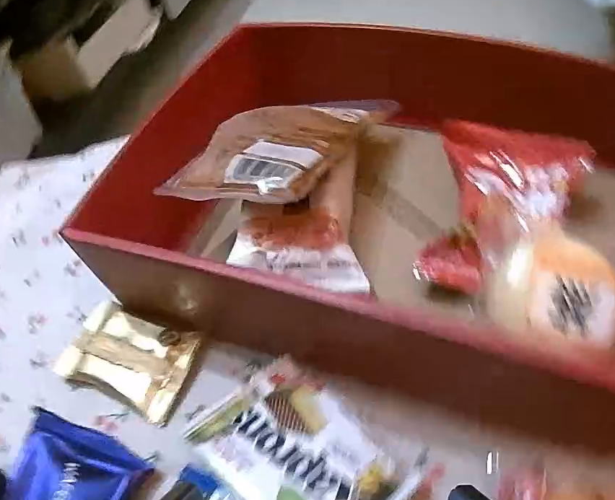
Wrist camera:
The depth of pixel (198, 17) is 123.3cm.
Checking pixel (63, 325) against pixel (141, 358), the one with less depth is pixel (141, 358).
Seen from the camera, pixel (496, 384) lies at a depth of 17.4cm.
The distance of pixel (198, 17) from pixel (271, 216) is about 114.9cm.
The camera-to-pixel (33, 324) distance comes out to 30.2cm.
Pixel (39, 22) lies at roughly 79.3cm from the camera.
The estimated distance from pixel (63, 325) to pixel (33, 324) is 2.6cm.
